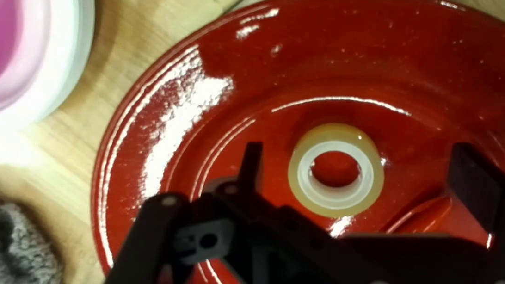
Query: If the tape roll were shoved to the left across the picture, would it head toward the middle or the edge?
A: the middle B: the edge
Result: A
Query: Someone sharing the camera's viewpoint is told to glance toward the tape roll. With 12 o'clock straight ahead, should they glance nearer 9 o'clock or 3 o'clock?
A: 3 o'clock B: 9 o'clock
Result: A
